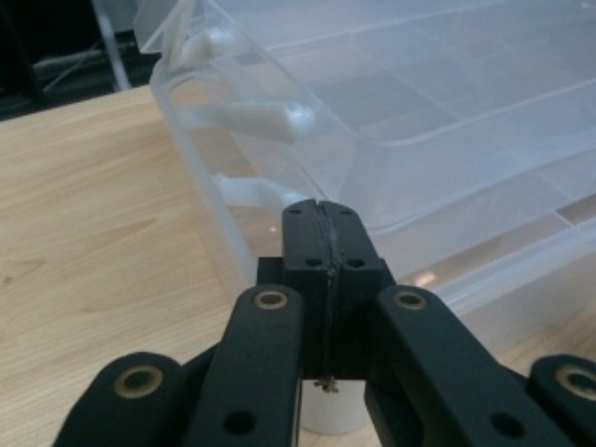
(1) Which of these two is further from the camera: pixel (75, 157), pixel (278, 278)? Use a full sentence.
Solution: Of pixel (75, 157) and pixel (278, 278), the more distant from the viewpoint is pixel (75, 157).
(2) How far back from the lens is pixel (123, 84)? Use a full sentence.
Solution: The photo places pixel (123, 84) at a depth of 148.7 centimetres.
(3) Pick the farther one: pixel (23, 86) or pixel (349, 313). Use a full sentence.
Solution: Between pixel (349, 313) and pixel (23, 86), the one that lies farther from the camera is pixel (23, 86).
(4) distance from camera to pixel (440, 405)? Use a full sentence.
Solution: The depth at pixel (440, 405) is 5.3 centimetres.
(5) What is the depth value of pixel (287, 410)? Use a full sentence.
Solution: The distance from the camera to pixel (287, 410) is 5.1 centimetres.
